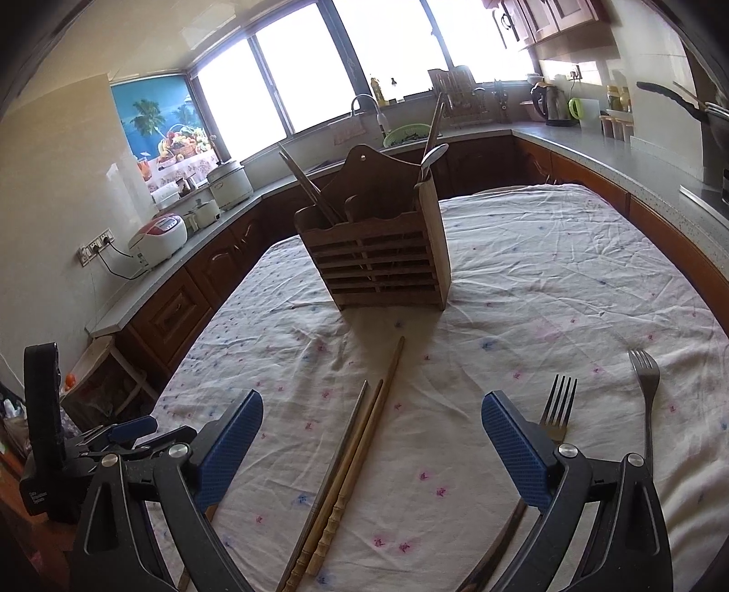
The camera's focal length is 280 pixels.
How far is the point at (218, 169) from where the picture was taken? Use a full sentence. The range from the camera to the point at (218, 169) is 1.45 meters.
Check if the point at (349, 181) is closer to camera than the point at (266, 181). Yes
What's the camera depth reading for the point at (450, 230)? Use a full sentence. The depth of the point at (450, 230) is 0.45 meters.
camera to the point at (304, 146) distance pls
Use a full sentence. Relative to the camera, the point at (304, 146) sits at a depth of 1.77 meters.
Find the depth of the point at (550, 374). Use a full sentence. The photo places the point at (550, 374) at a depth of 0.20 meters.
Along the viewing direction, how far away is the point at (309, 160)? Use a full sentence. The range from the camera to the point at (309, 160) is 1.83 meters.
